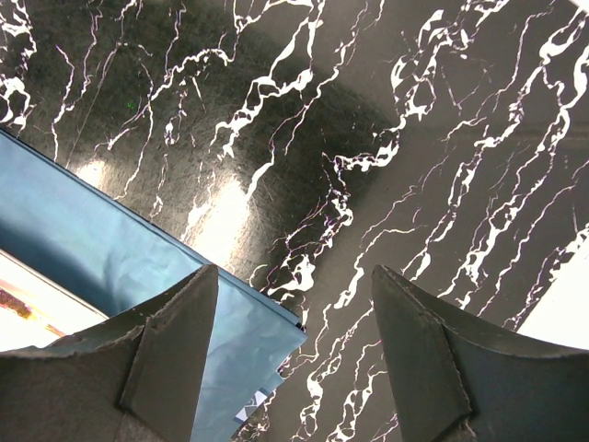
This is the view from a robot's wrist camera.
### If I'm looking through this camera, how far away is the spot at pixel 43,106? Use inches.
12.6 inches.

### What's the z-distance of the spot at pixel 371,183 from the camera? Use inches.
14.2 inches.

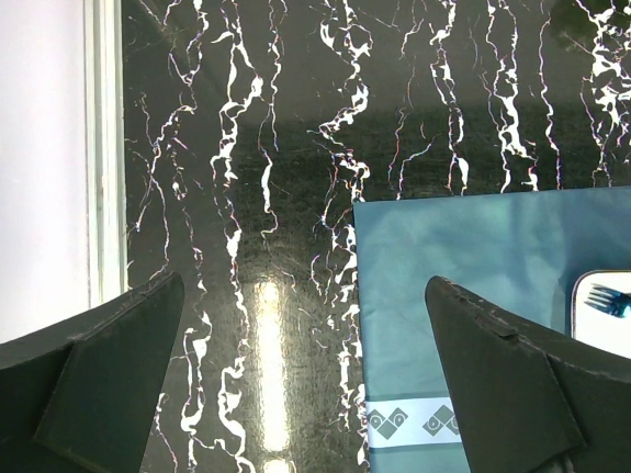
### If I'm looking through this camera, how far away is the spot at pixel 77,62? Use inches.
17.5 inches.

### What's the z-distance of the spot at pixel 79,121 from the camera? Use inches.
17.5 inches.

